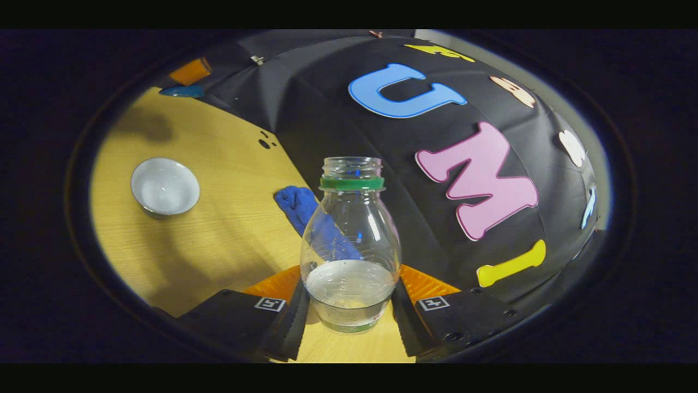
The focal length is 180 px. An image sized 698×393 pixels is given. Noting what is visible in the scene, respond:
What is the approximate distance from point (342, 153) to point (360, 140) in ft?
0.24

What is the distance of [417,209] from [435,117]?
1.042 ft

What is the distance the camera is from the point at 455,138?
0.40 meters

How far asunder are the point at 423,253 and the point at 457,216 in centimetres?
16.4

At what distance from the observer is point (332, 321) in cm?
10.4

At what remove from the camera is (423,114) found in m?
0.41

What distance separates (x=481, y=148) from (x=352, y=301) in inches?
21.86

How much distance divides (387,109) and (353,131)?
0.14 meters

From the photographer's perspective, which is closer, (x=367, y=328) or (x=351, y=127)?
(x=367, y=328)

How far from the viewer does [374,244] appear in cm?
9.2

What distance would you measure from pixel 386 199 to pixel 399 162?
12.9 cm

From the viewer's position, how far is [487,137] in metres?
0.36

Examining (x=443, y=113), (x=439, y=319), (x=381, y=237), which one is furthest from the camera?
(x=443, y=113)

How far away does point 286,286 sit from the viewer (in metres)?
0.10

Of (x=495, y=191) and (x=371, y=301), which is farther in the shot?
(x=495, y=191)

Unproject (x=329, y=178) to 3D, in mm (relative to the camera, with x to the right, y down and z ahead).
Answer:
(-8, -21, 90)

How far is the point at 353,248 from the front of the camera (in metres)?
0.09

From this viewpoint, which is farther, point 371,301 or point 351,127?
point 351,127

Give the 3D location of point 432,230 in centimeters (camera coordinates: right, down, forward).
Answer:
(25.9, 5.4, 48.3)

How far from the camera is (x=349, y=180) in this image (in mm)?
86

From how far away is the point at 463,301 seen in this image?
6.6cm

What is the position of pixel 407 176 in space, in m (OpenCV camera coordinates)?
(0.179, -0.123, 0.486)

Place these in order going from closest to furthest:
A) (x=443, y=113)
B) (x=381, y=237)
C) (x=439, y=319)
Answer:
(x=439, y=319) → (x=381, y=237) → (x=443, y=113)
